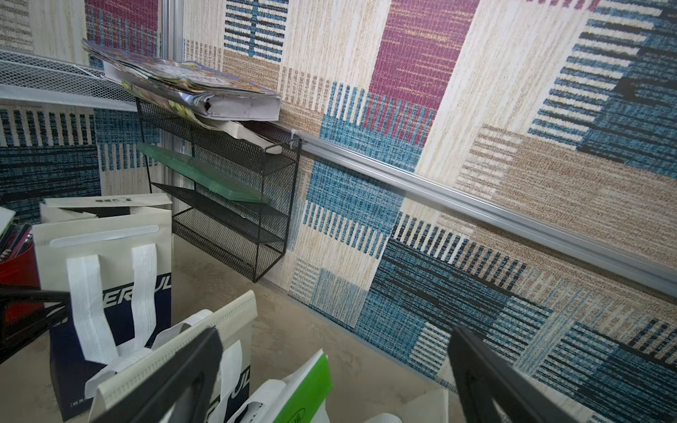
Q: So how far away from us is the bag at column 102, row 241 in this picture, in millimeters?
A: 273 mm
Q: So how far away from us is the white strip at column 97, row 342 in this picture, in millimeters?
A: 283 mm
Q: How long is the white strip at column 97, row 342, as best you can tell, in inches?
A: 5.0 in
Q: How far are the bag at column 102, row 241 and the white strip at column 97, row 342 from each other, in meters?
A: 0.115 m
